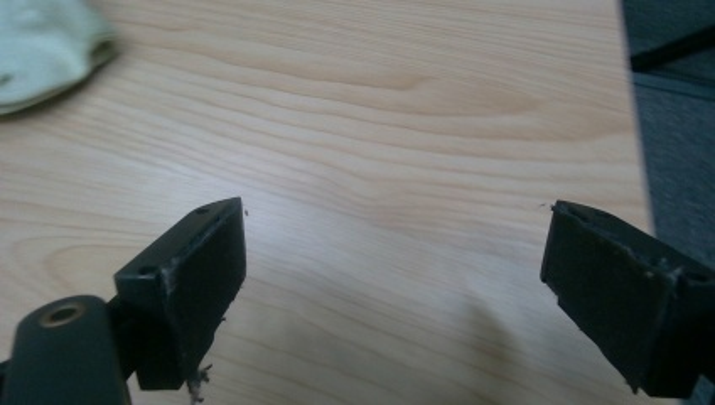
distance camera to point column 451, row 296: 11.9 centimetres.
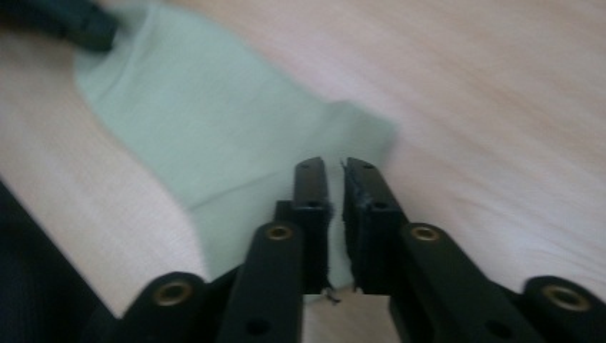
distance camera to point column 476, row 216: 12.7 centimetres.
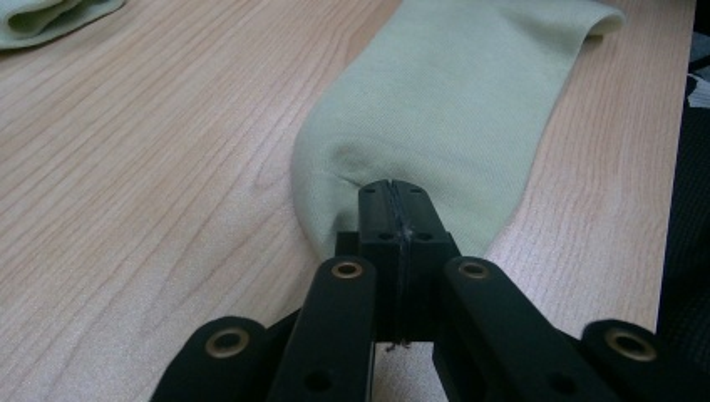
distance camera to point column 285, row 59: 14.5 centimetres.
